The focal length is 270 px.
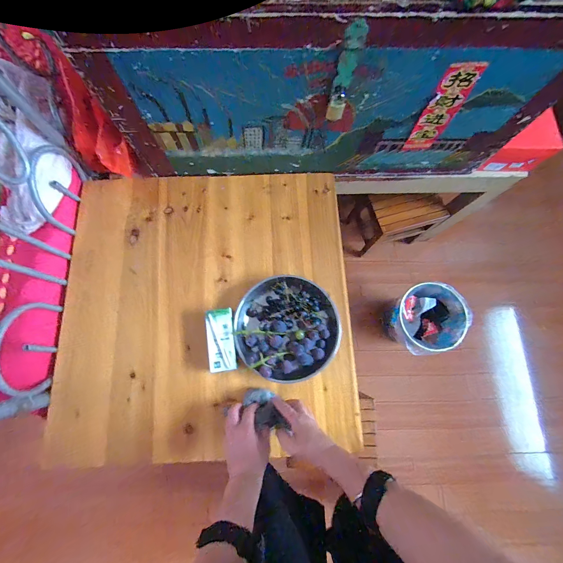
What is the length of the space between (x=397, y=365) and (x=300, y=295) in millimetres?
1038

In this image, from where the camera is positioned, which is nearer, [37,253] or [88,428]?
[88,428]

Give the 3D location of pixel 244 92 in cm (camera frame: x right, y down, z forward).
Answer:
(-6.7, -34.5, 48.5)

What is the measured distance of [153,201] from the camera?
68.2cm

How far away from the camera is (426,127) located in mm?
583

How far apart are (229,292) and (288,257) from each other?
6.40 inches

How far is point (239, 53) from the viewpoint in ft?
1.395

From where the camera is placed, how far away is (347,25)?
1.288 feet

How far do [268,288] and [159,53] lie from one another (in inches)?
17.65

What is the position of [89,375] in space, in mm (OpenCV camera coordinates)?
(-416, 203, 577)

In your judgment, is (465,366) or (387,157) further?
(465,366)

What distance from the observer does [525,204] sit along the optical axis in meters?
0.794

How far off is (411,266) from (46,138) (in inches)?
52.18

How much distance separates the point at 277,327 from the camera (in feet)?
1.878

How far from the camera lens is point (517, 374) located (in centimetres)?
114.7

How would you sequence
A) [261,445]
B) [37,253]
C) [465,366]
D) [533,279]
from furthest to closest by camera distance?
[465,366], [533,279], [37,253], [261,445]

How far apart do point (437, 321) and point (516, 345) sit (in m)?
0.448

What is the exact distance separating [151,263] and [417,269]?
1.106 meters

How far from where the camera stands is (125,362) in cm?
58.6

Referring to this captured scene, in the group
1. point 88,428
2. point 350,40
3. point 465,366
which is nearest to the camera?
point 350,40

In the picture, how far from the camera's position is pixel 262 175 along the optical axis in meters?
0.705

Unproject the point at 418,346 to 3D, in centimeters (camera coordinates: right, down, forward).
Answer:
(46.1, 21.9, 89.7)

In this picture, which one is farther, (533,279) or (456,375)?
(456,375)
